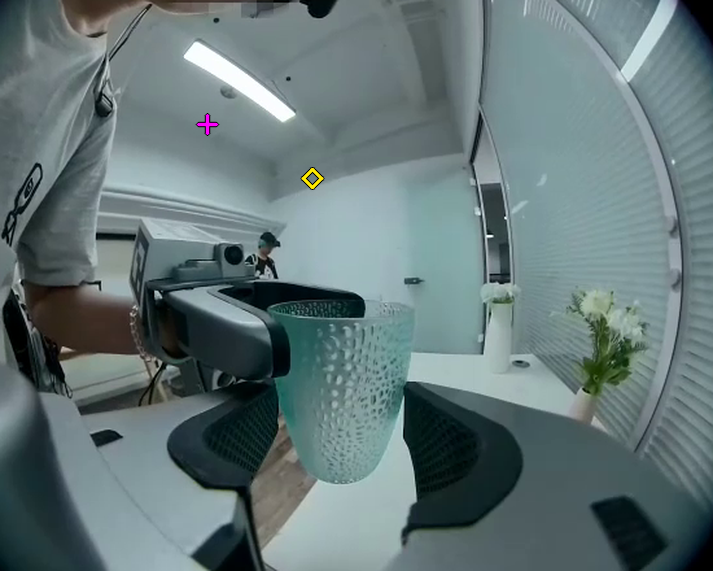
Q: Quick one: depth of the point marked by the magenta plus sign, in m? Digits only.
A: 1.84
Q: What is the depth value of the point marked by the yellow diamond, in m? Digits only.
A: 2.81
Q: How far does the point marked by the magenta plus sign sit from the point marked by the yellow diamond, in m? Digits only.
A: 1.79
